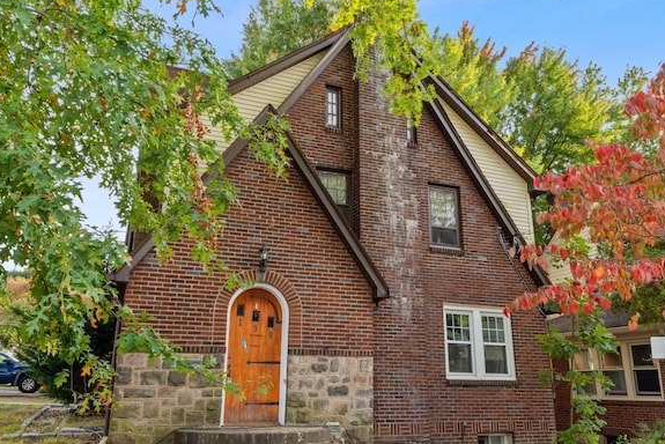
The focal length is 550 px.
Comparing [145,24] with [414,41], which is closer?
[145,24]

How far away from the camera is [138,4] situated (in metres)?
5.33

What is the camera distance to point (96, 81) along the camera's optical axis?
3.77m

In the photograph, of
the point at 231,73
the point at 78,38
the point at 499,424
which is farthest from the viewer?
the point at 231,73

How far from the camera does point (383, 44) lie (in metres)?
9.60

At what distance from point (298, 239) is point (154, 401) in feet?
11.9

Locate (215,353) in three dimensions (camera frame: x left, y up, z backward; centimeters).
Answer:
(193, -217, -903)

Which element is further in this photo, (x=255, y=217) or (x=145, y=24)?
(x=255, y=217)

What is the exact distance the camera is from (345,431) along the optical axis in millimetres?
9386

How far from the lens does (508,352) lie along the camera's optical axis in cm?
1200

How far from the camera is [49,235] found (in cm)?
309

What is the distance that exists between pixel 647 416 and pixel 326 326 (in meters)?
10.2

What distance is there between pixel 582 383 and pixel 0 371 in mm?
21949

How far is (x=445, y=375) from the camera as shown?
1127cm

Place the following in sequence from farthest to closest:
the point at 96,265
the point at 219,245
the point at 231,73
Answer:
1. the point at 231,73
2. the point at 219,245
3. the point at 96,265

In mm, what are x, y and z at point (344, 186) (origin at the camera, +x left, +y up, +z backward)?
(-257, 779, -12127)

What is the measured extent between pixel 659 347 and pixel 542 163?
24.5 meters

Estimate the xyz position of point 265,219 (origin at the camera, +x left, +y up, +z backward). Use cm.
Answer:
(121, 5, -991)

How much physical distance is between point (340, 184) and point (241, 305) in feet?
12.7

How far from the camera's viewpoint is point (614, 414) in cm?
1534

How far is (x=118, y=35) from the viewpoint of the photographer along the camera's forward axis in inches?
163

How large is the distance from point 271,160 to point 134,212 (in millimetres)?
1502
